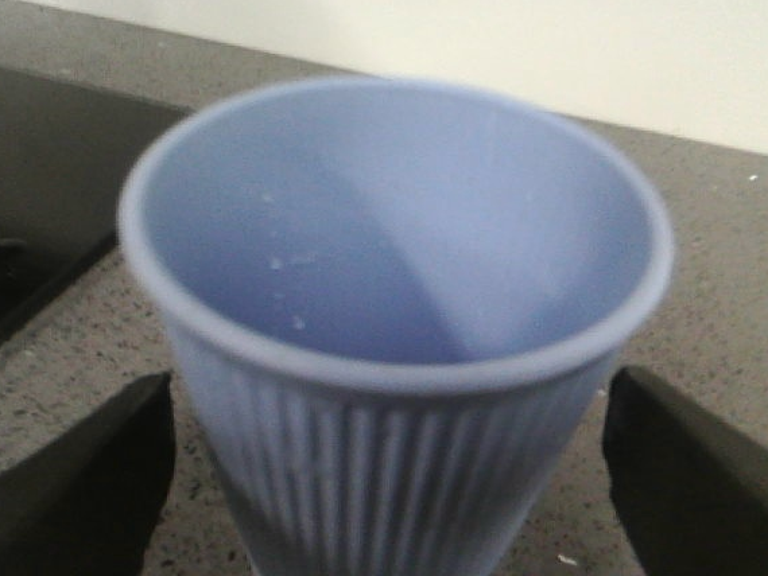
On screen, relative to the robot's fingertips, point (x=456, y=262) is higher.
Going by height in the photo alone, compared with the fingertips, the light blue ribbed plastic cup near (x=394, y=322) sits higher.
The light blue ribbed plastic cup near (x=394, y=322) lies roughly 3.2 cm from the fingertips.
